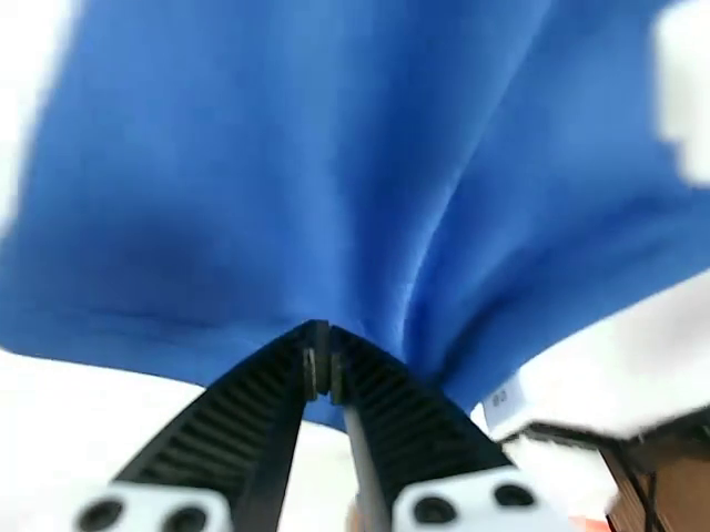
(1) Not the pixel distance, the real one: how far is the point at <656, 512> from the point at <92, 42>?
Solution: ~294mm
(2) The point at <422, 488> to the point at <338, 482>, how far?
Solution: ~149mm
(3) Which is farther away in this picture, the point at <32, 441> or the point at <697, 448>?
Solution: The point at <697, 448>
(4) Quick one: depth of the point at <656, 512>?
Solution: ~243mm
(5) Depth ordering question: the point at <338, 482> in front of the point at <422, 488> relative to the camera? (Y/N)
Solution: N
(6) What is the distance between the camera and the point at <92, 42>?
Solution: ~93mm
